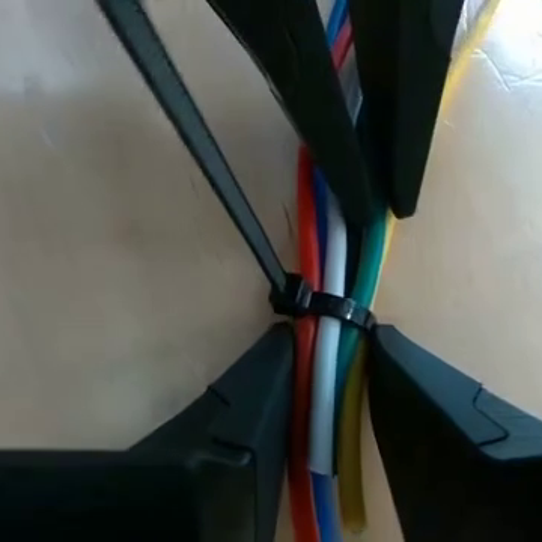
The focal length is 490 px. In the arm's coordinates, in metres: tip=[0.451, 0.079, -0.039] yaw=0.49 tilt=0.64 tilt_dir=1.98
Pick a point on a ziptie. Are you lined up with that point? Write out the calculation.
Ziptie: at (321, 306)
Where the gripper would land, going straight down: (344, 355)
Error right in the picture ≈ -0.007 m
Error up in the picture ≈ 0.008 m
Picture right, in the arm's axes = (cos(yaw), sin(yaw)) = (cos(0.49), sin(0.49)) = (0.882, 0.471)
Picture up, in the arm's axes = (-sin(yaw), cos(yaw)) = (-0.471, 0.882)
Move = error right * picture right + error up * picture up = -0.007 * (0.882, 0.471) + 0.008 * (-0.471, 0.882) = (-0.010, 0.004) m
New position = tip + move = (0.451, 0.079) + (-0.010, 0.004) = (0.441, 0.083) m
Length of the move = sqrt((-0.010)^2 + 0.004^2) = 0.011 m
Lined up (within 0.02 m)? 0.011 < 0.02, so yes
